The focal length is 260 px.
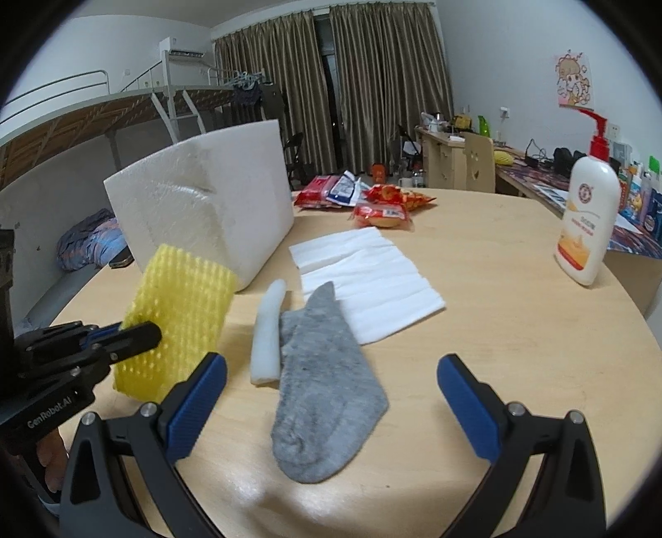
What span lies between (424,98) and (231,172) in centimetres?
354.2

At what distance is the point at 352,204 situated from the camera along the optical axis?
0.38 m

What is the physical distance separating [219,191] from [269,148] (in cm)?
11.3

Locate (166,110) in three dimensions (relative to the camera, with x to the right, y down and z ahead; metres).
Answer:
(-1.383, -1.439, 1.420)

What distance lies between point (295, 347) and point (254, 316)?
0.07 m

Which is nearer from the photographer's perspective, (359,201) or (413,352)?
(413,352)

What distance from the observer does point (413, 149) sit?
8.086ft

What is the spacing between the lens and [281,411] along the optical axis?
13.8 cm

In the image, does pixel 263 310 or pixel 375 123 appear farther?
pixel 375 123

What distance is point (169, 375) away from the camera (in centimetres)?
13.5

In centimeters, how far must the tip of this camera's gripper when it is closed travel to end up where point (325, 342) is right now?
2.6

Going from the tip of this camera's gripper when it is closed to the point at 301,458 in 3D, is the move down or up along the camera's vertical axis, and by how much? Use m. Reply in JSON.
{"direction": "down", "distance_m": 0.051}

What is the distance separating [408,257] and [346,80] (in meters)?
3.51

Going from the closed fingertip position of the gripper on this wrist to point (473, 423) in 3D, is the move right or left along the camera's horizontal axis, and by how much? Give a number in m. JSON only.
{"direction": "right", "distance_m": 0.050}

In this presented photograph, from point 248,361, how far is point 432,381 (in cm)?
13.3

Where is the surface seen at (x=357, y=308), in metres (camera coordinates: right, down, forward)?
(0.022, 0.022, 0.209)

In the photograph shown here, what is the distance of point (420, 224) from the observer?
0.33 metres

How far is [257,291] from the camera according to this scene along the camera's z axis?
0.25 metres

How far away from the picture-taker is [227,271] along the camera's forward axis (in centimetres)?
17.0

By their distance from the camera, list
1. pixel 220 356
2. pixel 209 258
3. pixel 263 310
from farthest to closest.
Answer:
pixel 209 258
pixel 263 310
pixel 220 356

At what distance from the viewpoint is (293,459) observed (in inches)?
4.00

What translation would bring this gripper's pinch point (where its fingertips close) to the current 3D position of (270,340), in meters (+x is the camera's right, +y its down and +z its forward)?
(-0.044, 0.005, 0.043)

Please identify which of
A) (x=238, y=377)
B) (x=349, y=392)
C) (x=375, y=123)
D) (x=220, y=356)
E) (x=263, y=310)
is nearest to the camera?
(x=220, y=356)

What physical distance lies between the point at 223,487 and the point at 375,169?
10.713 ft

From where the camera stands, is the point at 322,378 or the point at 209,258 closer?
the point at 322,378

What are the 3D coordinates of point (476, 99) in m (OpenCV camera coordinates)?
(1.424, -1.776, 1.690)

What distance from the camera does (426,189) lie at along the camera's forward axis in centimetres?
45.0
